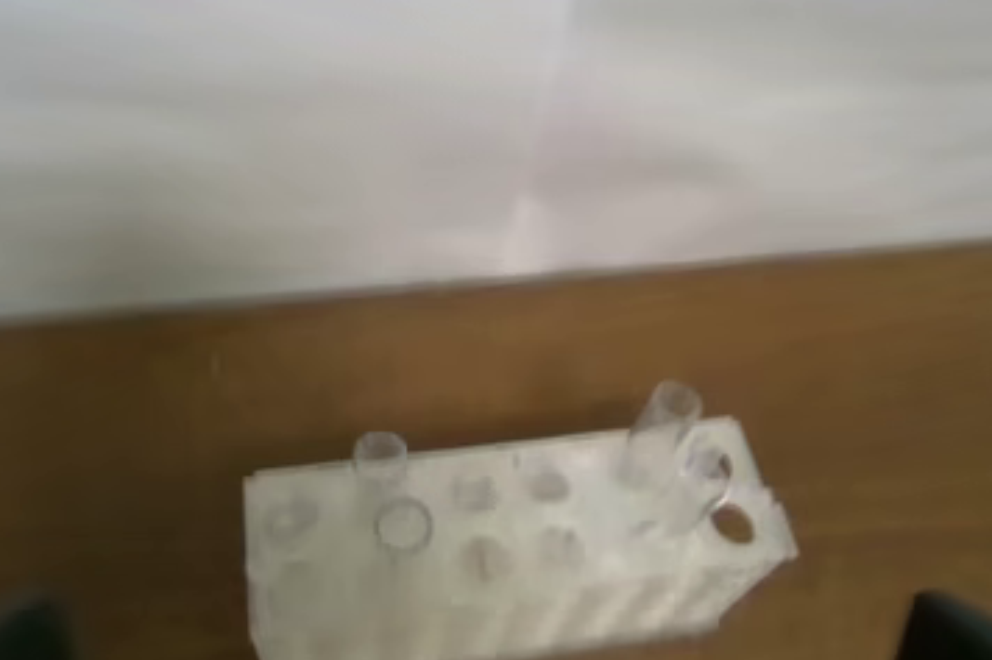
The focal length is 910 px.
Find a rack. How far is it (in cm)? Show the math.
Location: (511, 566)
Edge pixels: (246, 582), (770, 492)
Apparent size = √((770 - 246)² + (582 - 492)²) = 532 px
Real size ≈ 18.2 cm
Distance = focal length × real size / apparent size = 910 × 18.2 / 532 = 31.1 cm
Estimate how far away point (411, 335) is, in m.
0.45
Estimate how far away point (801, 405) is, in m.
0.45
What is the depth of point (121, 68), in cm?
33.1
